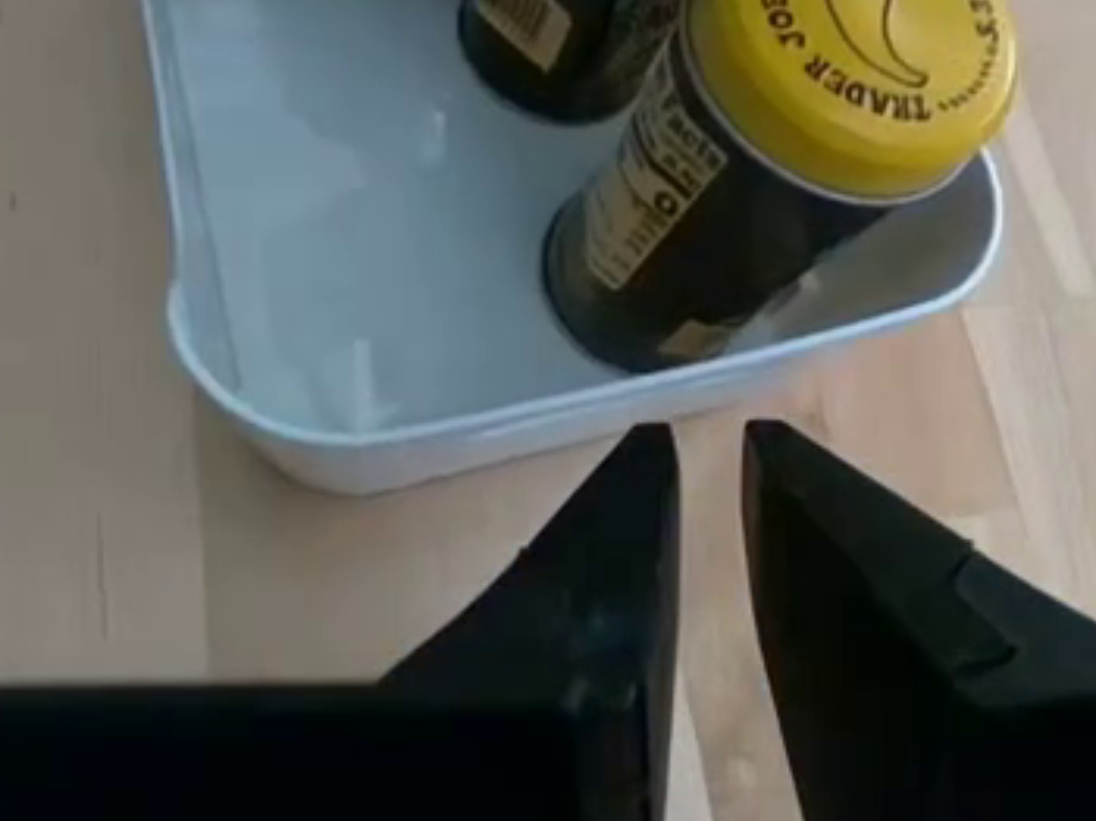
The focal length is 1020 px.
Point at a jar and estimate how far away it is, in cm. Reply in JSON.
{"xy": [825, 98], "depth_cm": 14.0}
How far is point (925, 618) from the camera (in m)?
0.064
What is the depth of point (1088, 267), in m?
0.288
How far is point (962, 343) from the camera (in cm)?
26.8
